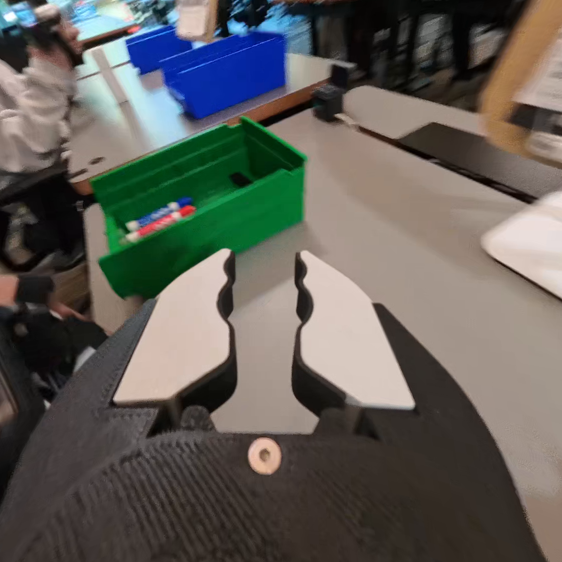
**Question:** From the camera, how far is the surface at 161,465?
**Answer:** Roughly 1.9 inches.

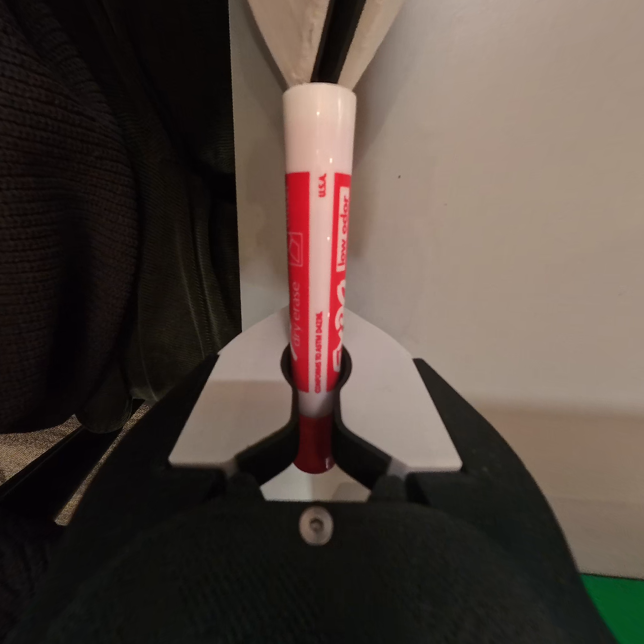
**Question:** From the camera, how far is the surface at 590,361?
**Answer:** Roughly 6.8 inches.

